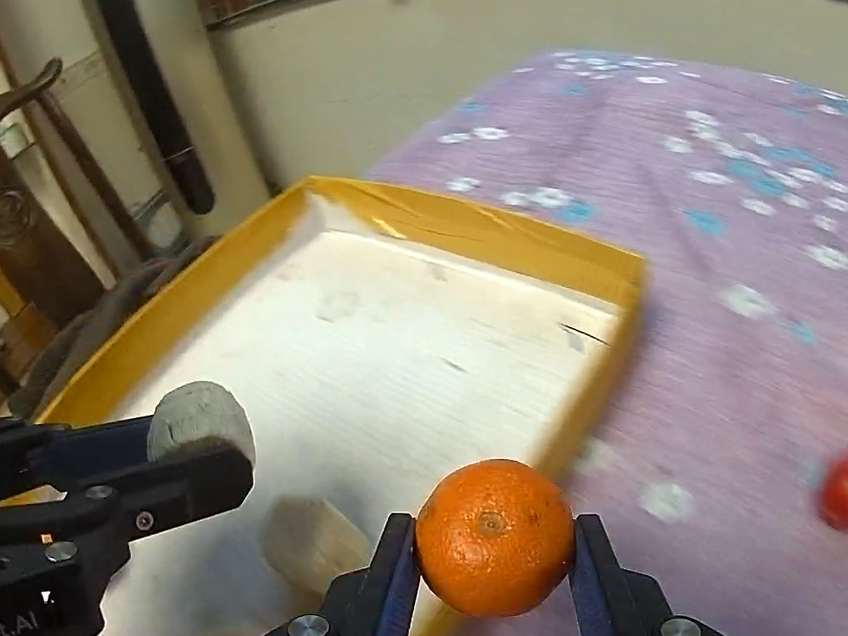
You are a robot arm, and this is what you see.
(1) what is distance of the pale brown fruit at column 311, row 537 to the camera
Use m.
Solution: About 0.175 m.
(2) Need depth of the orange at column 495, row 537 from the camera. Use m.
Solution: About 0.101 m.
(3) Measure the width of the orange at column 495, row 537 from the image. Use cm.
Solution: About 3.3 cm.
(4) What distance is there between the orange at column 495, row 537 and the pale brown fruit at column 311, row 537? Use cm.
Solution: About 10.0 cm.
